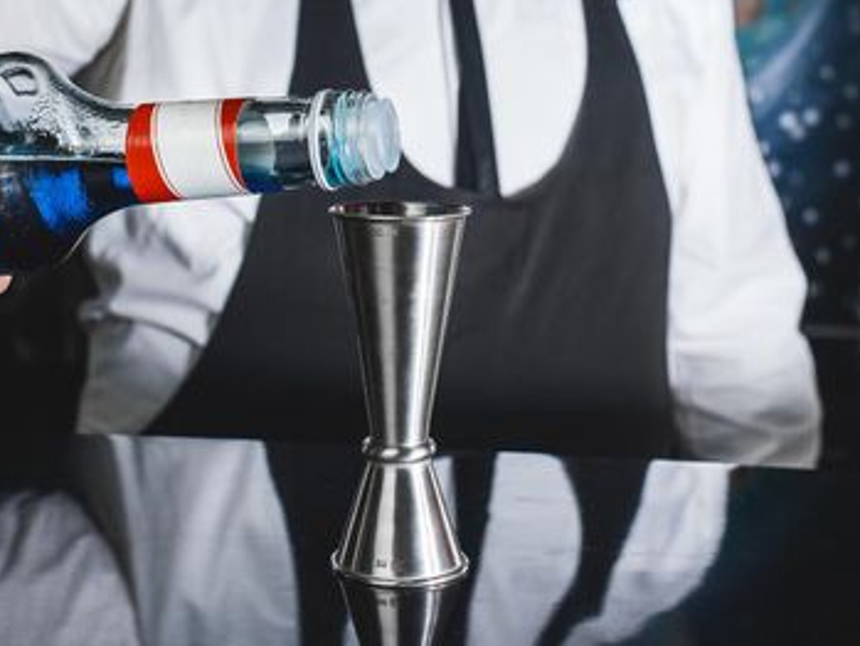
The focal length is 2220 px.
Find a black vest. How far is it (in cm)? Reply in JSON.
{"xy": [511, 277], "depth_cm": 129.0}
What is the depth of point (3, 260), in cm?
89.9
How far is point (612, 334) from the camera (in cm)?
131.2
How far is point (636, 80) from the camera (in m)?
1.320
